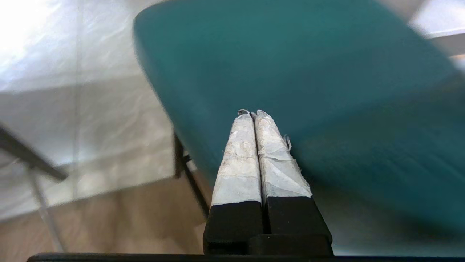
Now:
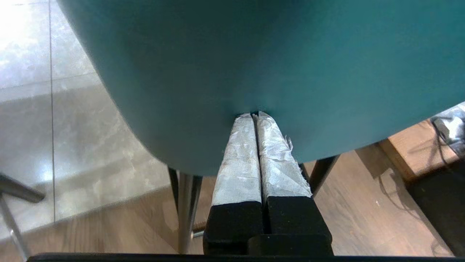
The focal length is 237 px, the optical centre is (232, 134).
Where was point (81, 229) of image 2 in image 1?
[97, 209]
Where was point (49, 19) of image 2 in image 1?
[79, 17]
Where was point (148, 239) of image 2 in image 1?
[158, 222]
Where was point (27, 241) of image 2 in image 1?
[50, 215]
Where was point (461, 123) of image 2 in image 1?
out of view
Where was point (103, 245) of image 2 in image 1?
[117, 224]
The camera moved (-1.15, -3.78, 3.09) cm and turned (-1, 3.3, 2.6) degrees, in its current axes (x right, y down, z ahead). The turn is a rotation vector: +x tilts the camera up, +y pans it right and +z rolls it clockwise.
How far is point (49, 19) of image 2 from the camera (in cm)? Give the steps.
In image 1: (79, 17)
Lens distortion: small
With the camera's turn undone = (79, 17) rotated by (1, -3.3, -2.6) degrees = (52, 15)
Shift in y = 15 - 19 = -4 px, too small to triangulate
Depth by eye ≈ 117.9 cm
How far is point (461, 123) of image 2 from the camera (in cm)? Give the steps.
In image 1: out of view, so can't triangulate
Depth by eye ≈ 75.1 cm
